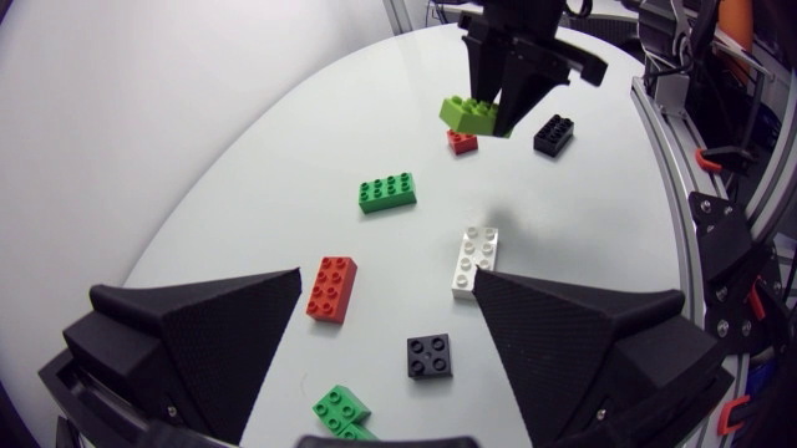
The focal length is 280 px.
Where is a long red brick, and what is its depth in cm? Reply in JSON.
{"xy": [331, 289], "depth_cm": 24.6}
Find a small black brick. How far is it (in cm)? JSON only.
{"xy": [429, 356], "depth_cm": 18.2}
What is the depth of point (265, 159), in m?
0.514
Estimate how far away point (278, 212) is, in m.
0.386
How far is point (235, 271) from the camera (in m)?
0.331
